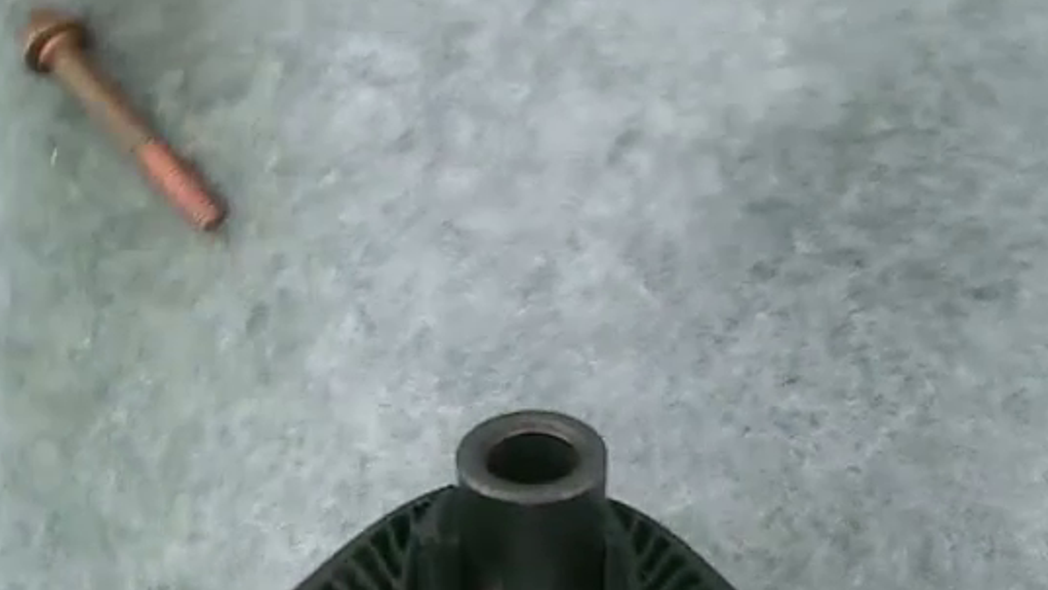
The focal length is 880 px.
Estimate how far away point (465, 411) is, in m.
0.25
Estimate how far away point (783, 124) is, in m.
0.25
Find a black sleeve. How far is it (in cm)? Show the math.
Position in the image: (531, 581)
Edge pixels: (421, 550), (605, 555)
Size in the image = sqrt((605 - 421)^2 + (555 - 550)^2) = 184 px
Physical size ≈ 2.5 cm
Distance from the camera = focal length * physical size / size in the image = 880 * 2.5 / 184 = 12.0 cm
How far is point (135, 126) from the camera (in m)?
0.25
